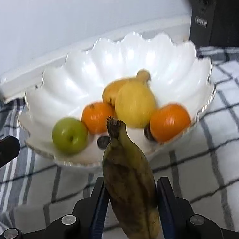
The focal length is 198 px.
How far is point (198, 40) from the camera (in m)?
0.375
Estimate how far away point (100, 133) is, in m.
0.271
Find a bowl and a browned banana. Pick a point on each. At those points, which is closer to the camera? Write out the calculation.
Bowl: at (129, 55), depth ≈ 35.0 cm
Browned banana: at (131, 189), depth ≈ 9.8 cm
Comparison: 9.8 < 35.0
Closer to the camera: browned banana
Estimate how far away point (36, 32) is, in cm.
36.5
